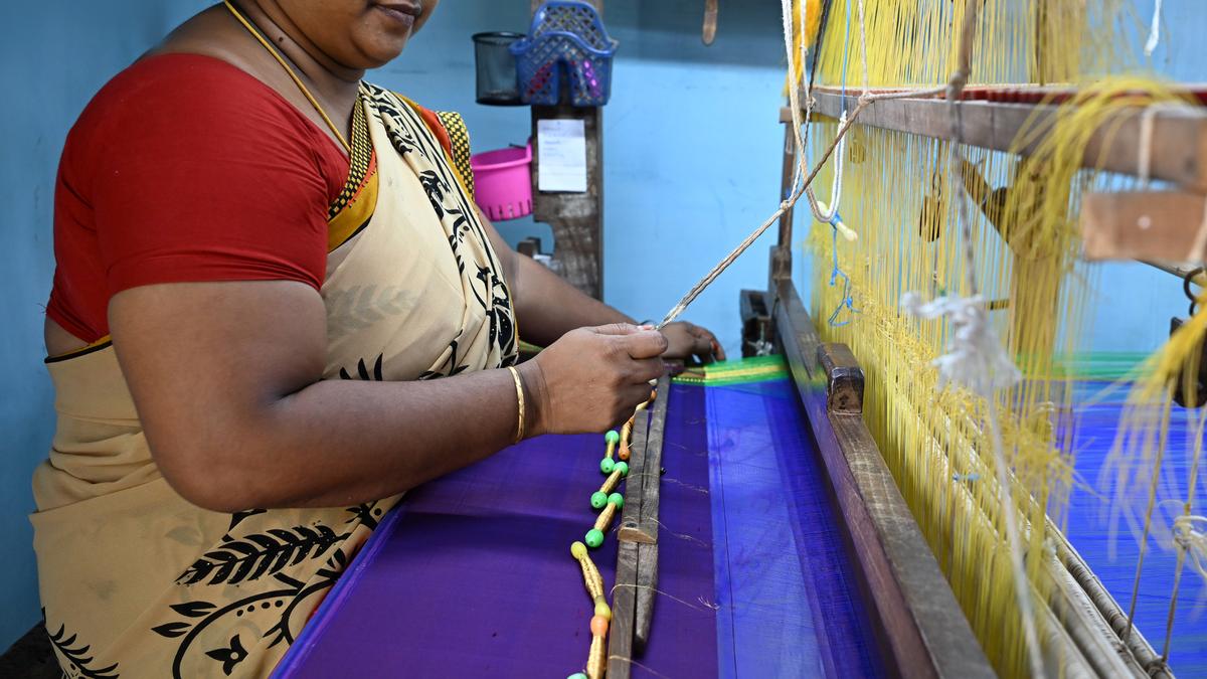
The breadth of the white paper note is about 0.08 m.
Measured end to end, the white paper note is approximately 0.12 m.
The physical length of the black mesh basket near 496,67 comes to roughly 0.12 m.
